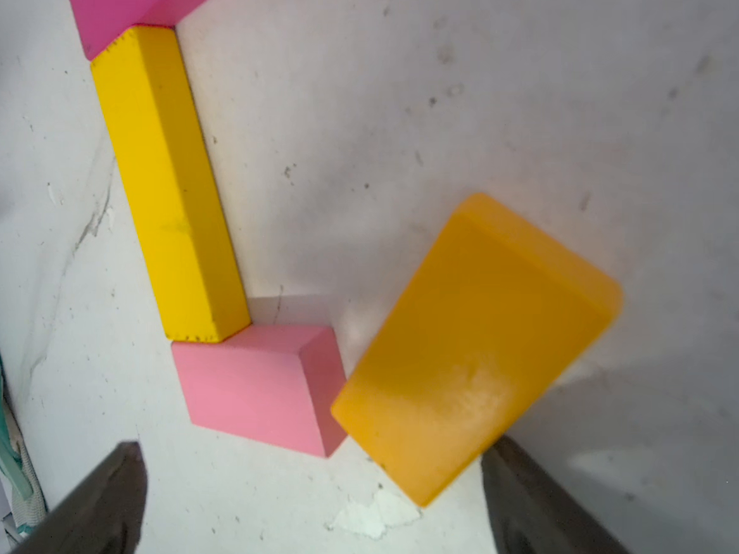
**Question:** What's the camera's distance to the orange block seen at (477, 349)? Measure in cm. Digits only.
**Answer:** 8.2

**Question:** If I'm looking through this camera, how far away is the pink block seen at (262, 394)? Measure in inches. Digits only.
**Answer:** 4.9

